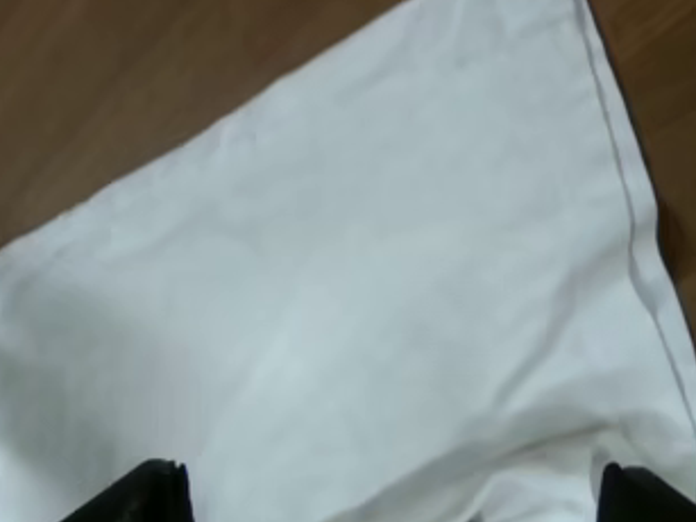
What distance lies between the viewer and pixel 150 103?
1.269 feet

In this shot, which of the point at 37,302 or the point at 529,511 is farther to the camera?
the point at 37,302

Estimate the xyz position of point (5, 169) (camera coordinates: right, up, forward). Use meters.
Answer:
(-0.213, 0.058, 0.469)

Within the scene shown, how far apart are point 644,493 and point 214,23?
1.056 feet

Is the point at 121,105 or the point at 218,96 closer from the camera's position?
the point at 218,96

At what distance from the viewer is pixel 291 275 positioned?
0.347m

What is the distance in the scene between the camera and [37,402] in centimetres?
48.0

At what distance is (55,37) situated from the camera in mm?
425

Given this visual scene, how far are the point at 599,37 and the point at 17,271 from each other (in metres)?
0.381

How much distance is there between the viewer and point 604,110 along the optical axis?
25.4 centimetres

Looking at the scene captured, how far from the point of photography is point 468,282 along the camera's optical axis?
295 millimetres

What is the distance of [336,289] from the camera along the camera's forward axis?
13.09 inches

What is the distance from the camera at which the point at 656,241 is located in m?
0.250

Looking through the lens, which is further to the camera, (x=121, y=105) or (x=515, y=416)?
(x=121, y=105)

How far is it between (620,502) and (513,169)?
20.0cm

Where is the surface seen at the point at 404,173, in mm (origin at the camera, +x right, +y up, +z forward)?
(24, 37, 305)

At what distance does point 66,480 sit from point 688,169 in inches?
15.96

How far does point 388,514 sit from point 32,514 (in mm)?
283

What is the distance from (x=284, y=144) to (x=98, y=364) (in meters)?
0.190

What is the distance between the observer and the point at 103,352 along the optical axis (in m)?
0.436

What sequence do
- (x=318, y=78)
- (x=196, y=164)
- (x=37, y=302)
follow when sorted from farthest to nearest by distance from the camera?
(x=37, y=302)
(x=196, y=164)
(x=318, y=78)

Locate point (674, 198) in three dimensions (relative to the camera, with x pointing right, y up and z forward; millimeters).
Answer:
(112, 21, 245)

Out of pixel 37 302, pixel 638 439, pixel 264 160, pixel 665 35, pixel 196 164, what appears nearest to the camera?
pixel 665 35
